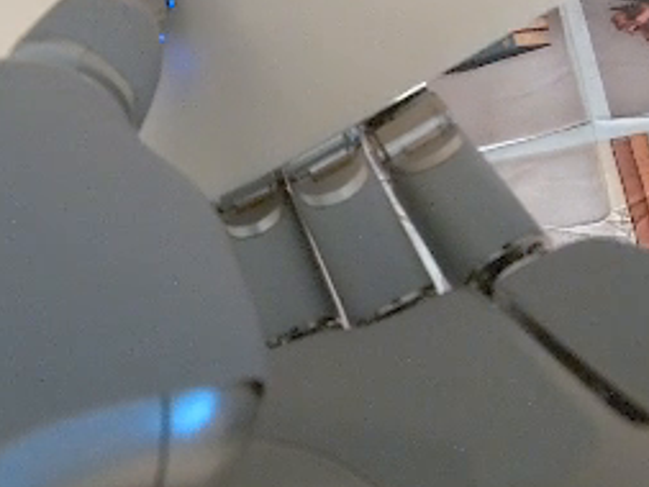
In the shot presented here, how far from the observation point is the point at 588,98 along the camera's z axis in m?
0.598

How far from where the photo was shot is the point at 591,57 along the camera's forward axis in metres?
0.606

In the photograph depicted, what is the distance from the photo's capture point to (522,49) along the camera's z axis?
24.70 inches

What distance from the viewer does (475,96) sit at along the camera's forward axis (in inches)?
24.83

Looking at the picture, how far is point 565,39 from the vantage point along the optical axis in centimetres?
61.8

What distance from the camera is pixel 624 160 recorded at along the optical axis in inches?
22.70

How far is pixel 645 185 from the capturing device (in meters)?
0.567

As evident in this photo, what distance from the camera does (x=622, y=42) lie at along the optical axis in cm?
60.2
